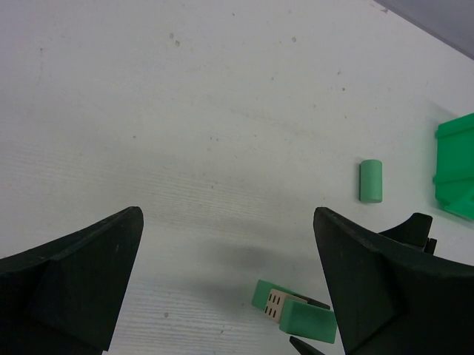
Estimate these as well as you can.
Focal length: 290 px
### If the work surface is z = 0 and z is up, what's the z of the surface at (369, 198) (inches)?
It's 0.7 inches up.

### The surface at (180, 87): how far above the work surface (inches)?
It's 0.0 inches up.

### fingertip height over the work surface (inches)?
The drop is 6.8 inches.

